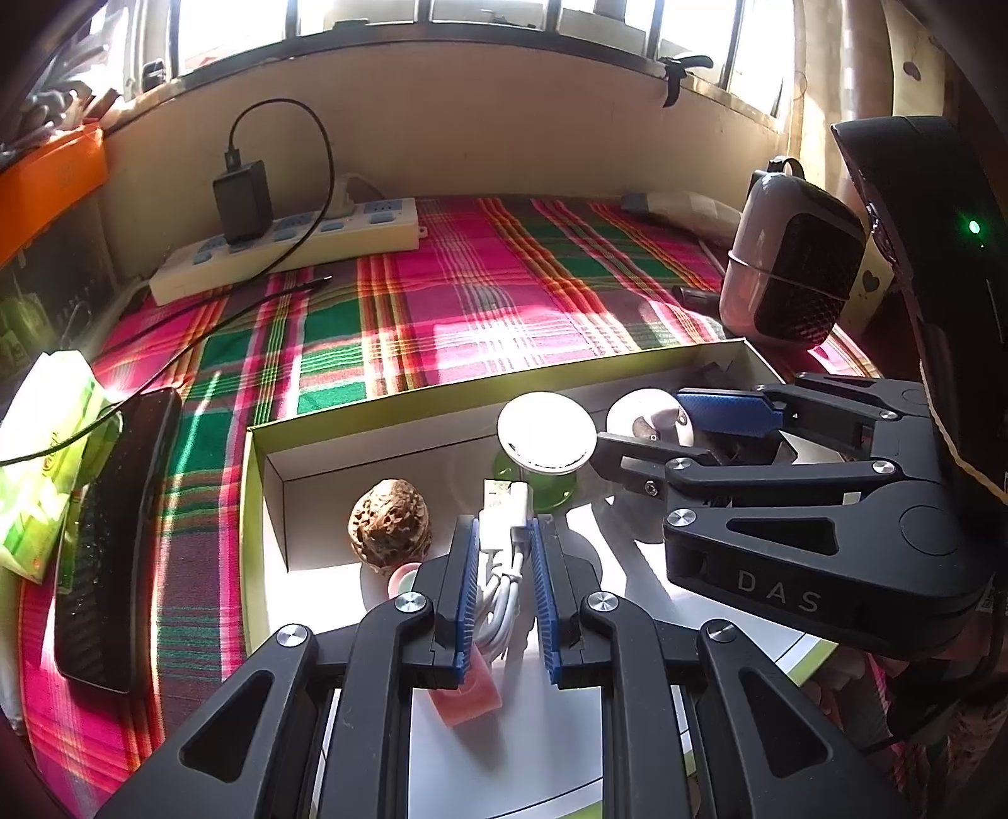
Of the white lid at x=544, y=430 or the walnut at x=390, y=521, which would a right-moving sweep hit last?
the white lid
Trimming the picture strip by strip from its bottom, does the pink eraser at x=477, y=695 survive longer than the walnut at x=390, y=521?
no
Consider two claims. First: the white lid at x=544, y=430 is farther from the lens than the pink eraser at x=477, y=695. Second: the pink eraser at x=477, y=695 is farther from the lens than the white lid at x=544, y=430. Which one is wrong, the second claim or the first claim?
the second claim
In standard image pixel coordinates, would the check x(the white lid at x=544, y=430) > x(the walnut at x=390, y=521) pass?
yes
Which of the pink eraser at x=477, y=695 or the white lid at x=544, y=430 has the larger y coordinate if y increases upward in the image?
the white lid
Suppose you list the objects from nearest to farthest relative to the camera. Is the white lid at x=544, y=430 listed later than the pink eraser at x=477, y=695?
yes
